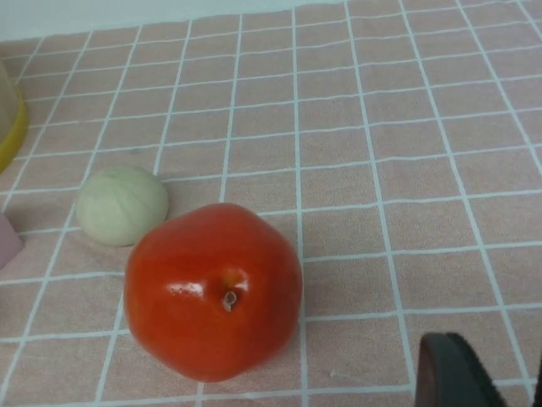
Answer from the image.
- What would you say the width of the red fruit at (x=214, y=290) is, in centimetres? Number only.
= 7.8
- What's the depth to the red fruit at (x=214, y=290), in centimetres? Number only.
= 22.7
